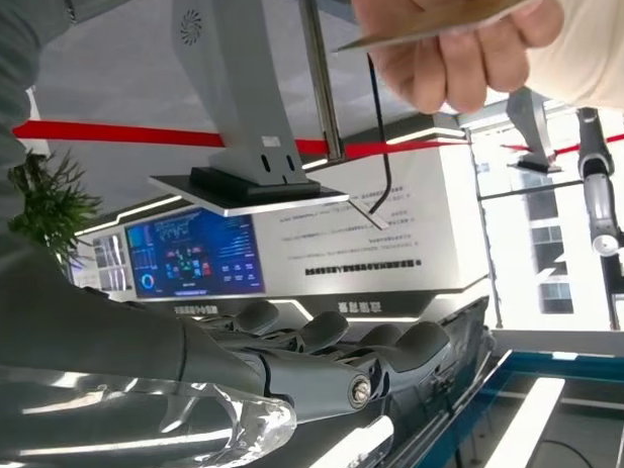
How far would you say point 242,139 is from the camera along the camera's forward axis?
1.131m

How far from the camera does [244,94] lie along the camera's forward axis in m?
1.154

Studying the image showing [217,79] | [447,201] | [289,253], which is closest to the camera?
[217,79]

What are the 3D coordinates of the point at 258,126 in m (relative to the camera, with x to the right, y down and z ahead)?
(-0.143, -0.288, 1.168)

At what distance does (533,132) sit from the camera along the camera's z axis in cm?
334.8

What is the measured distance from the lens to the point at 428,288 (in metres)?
5.541

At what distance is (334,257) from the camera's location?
626.5cm

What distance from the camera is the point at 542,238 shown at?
225.88 inches

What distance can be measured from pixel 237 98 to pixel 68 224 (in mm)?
1862

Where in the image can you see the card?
[437,23]

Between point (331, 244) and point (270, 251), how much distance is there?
1.113 metres

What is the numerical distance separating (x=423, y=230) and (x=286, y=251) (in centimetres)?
217.0

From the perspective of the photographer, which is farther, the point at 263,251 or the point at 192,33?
the point at 263,251

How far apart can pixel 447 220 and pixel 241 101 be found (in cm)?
463.3

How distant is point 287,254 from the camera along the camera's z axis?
6.703m

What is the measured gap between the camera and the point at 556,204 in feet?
18.482

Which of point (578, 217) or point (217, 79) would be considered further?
point (578, 217)

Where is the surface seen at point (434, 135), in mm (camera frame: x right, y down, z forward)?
(1586, -1273, 5641)
